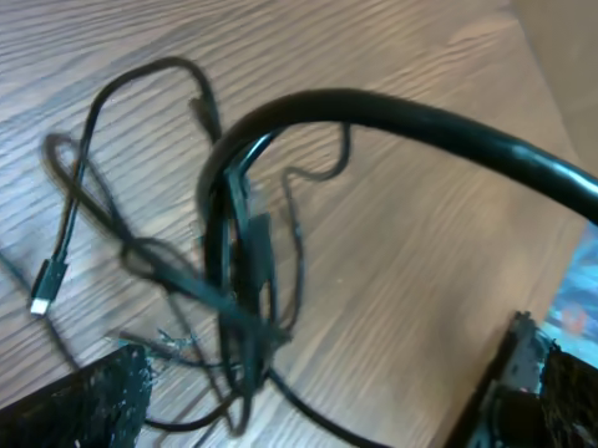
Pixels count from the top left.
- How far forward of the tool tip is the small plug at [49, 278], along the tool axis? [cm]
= 13.9
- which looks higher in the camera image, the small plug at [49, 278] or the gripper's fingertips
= the small plug at [49, 278]
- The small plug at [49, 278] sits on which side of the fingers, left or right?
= left
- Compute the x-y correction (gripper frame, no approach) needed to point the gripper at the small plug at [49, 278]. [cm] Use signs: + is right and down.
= [-18.8, 6.8]
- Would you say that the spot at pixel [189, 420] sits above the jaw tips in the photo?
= no
